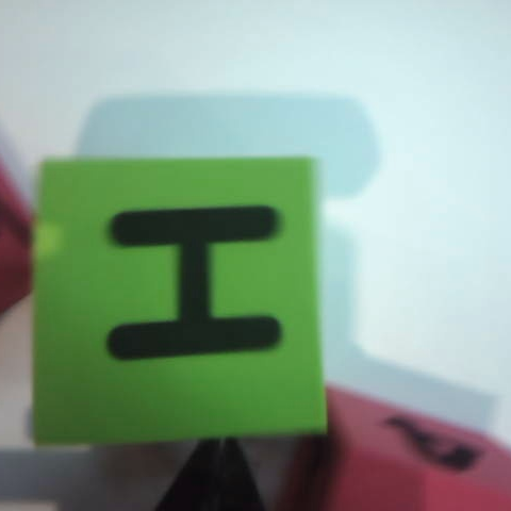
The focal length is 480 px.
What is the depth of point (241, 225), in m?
0.084
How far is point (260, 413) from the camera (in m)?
0.082
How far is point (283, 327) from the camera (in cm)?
8.3
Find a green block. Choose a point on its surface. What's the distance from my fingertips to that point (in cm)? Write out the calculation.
Where the fingertips would meet: at (220, 442), depth ≈ 9.6 cm
Green block: at (100, 284), depth ≈ 8.3 cm
Ahead = object depth - fingertip depth = 8.3 - 9.6 = -1.3 cm
Right of the fingertips ≈ -1.9 cm
Down from the fingertips ≈ -3.2 cm
Straight-line distance = √(ahead² + right² + down²) = √((-1.3)² + (-1.9)² + (-3.2)²) = 3.9 cm
